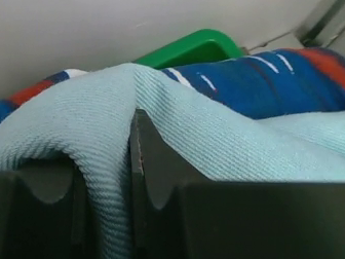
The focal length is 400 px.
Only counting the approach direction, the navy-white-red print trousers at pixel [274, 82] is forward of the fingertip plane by 0.050 meters.
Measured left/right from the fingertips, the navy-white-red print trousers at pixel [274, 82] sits 0.083 meters right.
